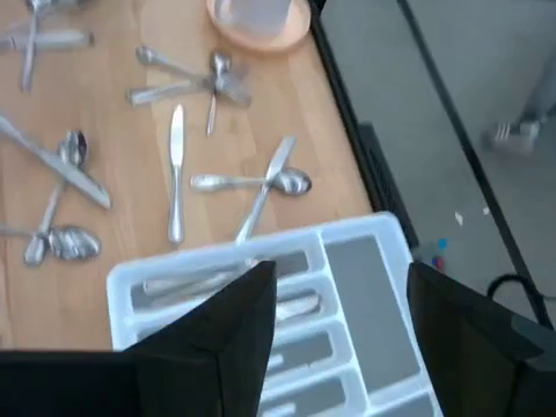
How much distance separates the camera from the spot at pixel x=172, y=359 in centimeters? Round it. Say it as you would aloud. Four centimetres
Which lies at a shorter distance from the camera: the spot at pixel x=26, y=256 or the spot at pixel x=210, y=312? The spot at pixel x=210, y=312
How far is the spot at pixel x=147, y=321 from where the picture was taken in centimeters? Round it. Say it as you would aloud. Forty-five centimetres
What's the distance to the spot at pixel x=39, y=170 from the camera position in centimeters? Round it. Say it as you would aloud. Fifty-one centimetres
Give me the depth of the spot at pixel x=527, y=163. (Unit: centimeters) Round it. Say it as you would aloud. One hundred ninety-four centimetres
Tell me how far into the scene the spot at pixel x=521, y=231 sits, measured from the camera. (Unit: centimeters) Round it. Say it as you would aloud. One hundred seventy-five centimetres
